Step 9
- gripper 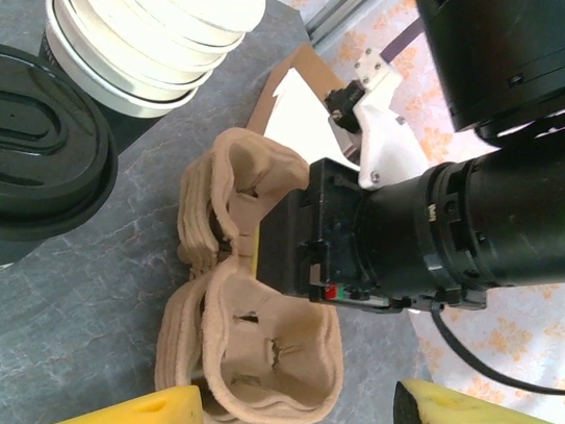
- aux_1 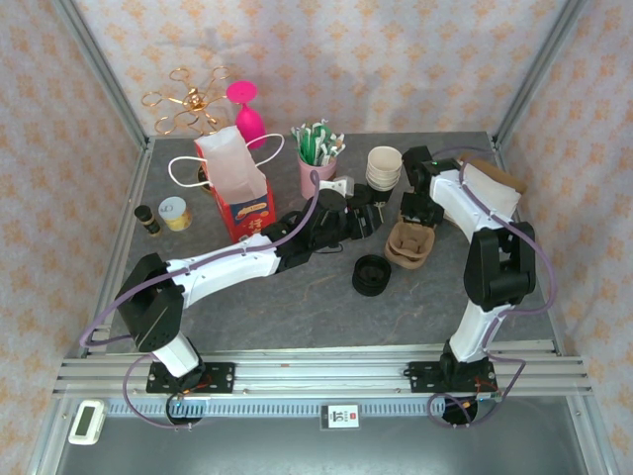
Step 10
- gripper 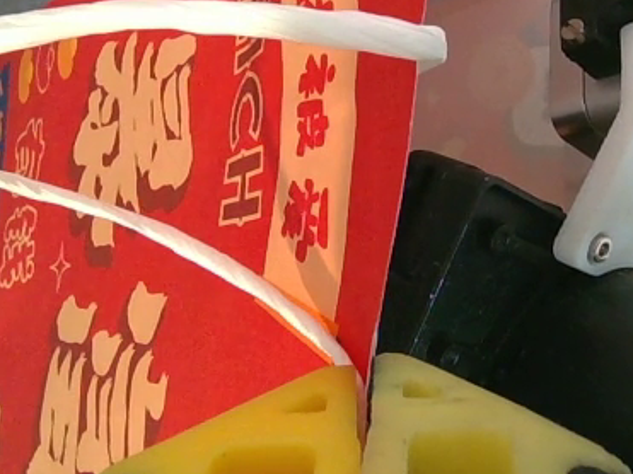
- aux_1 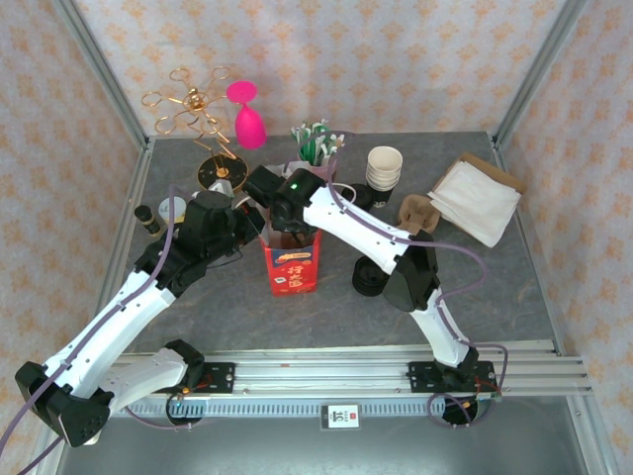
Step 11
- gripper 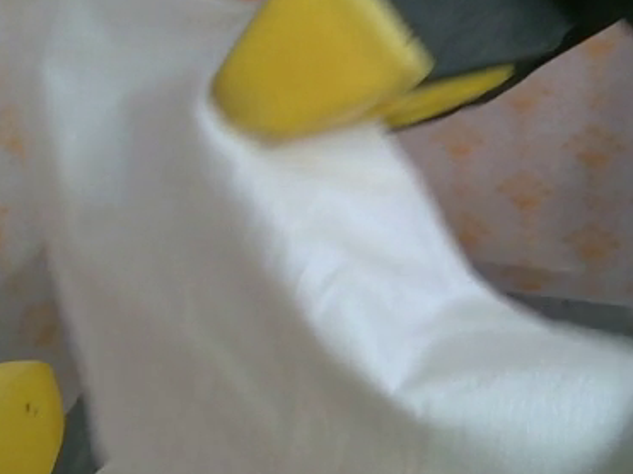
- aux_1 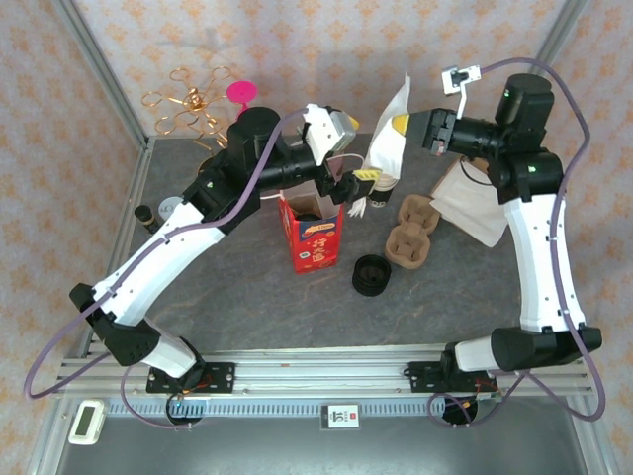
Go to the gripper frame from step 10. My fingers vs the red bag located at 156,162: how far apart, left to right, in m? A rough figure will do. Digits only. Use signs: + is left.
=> +0.05
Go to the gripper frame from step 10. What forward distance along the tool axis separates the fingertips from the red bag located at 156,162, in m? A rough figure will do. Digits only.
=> 0.07
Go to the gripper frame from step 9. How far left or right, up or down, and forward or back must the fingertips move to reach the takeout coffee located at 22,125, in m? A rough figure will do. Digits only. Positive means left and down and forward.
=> [+0.11, -0.05, +0.10]
